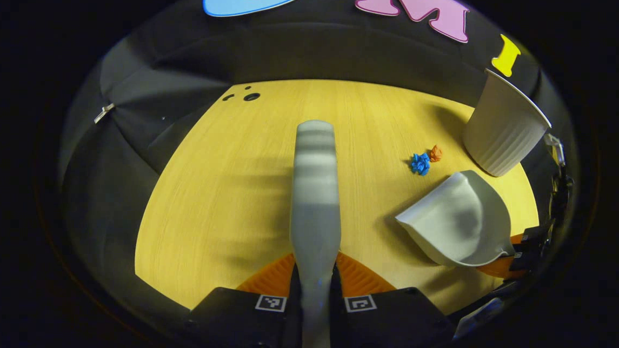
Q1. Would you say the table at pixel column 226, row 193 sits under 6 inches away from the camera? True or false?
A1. False.

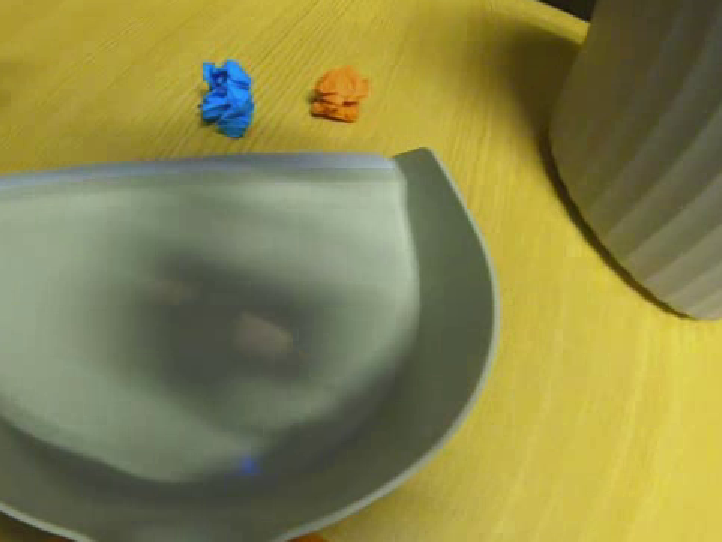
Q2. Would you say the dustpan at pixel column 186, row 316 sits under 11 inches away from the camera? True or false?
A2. True.

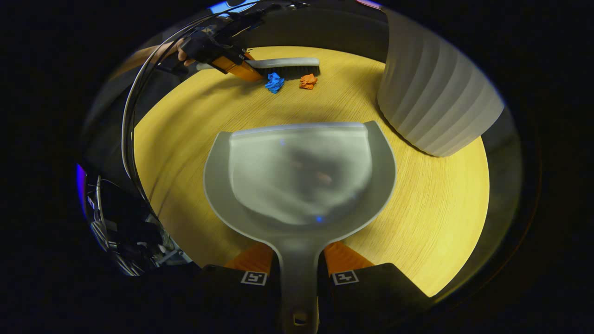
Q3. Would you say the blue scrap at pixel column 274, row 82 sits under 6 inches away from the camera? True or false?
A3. False.

